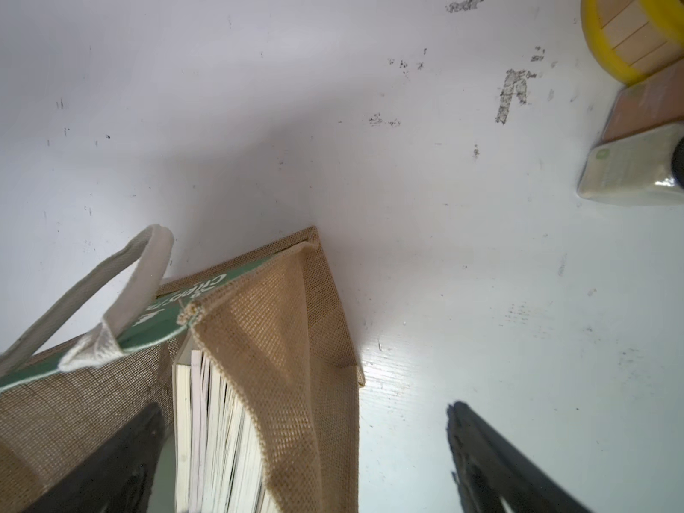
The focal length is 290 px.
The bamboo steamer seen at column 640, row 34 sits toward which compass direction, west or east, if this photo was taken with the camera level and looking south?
west
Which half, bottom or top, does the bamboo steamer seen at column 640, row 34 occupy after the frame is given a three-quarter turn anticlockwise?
bottom
